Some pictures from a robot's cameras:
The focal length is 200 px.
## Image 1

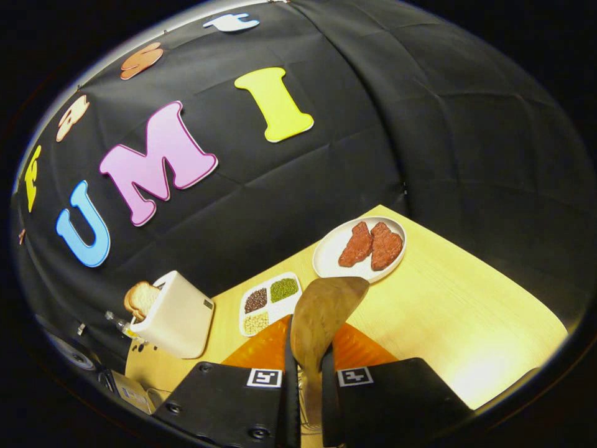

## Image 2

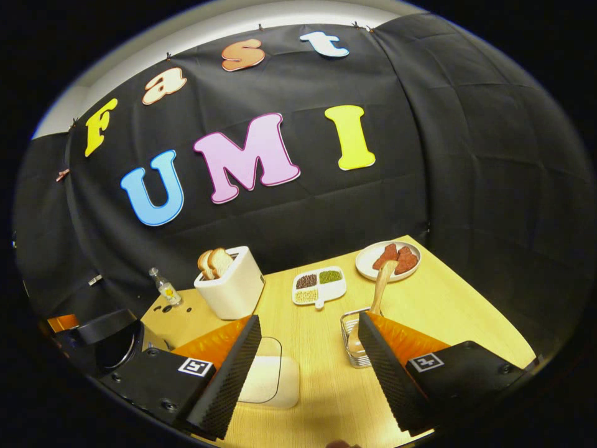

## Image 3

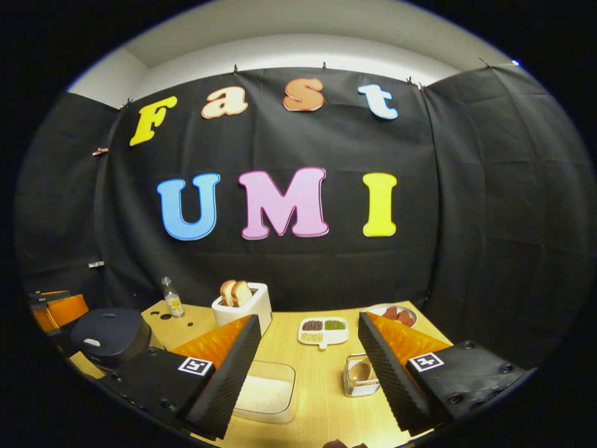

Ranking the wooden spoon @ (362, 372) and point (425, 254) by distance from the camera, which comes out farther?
point (425, 254)
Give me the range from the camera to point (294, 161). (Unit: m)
0.812m
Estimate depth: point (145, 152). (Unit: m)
0.728m
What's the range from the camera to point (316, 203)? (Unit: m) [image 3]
0.822m
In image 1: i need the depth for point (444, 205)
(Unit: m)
0.615m
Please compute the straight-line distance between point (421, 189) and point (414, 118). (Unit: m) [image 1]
0.318m
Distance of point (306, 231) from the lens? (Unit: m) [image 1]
0.674m
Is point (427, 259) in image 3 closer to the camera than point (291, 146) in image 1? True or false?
false
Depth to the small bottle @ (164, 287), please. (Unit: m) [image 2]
0.591m
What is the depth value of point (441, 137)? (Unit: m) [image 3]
0.838m
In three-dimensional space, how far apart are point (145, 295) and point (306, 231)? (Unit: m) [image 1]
0.536m
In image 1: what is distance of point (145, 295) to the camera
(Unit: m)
0.321m
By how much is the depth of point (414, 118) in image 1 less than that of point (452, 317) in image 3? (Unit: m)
0.166m
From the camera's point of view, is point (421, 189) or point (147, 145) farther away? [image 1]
point (421, 189)
